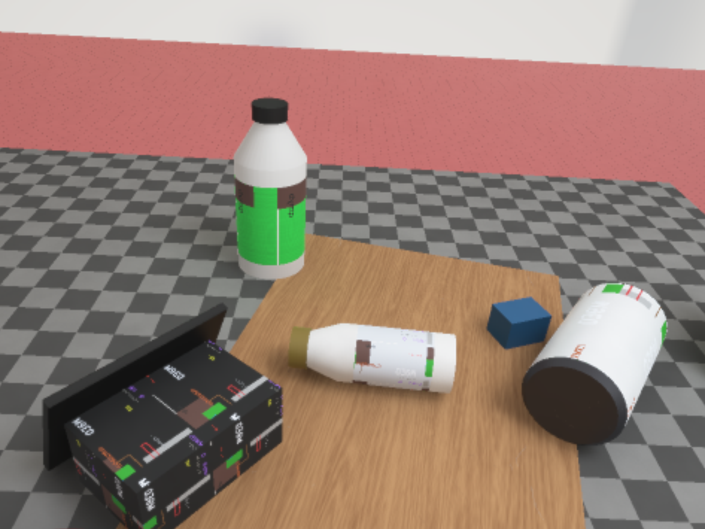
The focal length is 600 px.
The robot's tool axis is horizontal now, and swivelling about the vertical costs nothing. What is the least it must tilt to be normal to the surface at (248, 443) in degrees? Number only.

0

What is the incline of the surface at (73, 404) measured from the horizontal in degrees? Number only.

68

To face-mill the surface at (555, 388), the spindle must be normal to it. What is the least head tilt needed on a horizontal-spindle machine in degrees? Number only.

0

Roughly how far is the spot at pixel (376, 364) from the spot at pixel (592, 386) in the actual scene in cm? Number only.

14

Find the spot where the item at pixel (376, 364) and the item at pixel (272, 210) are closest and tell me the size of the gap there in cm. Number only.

11

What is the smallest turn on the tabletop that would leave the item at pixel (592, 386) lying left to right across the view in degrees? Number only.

55

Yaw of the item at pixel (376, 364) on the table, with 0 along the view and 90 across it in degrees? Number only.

88

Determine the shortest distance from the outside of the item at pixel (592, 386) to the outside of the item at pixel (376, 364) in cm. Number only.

4

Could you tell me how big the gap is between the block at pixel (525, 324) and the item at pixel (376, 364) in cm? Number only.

6

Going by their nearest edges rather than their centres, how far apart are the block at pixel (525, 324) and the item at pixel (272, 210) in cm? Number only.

18

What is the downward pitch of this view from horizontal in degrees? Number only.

31

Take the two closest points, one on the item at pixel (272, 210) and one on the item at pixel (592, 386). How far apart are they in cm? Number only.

23

